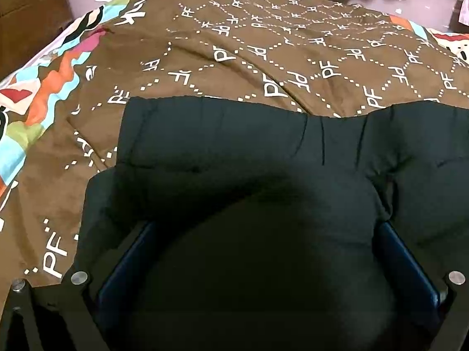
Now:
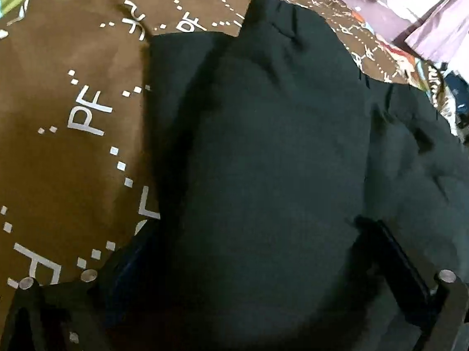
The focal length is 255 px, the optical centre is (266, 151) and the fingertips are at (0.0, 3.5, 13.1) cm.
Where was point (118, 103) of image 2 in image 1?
[70, 246]
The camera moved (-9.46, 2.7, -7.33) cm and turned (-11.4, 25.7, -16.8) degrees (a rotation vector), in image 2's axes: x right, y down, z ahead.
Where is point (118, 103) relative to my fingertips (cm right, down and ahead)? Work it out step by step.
Match in image 1: (70, 246)
Lens distortion: too large to triangulate
Depth by eye ≈ 13.2 cm
Right of the camera ≈ -8.9 cm
Down from the camera ≈ -2.9 cm
From the fingertips = (right, down, depth) - fingertips = (-8.9, -2.9, 13.2) - (0.0, 3.5, 13.1) = (-8.9, -6.4, 0.1) cm
Is that point where the fingertips would close? no
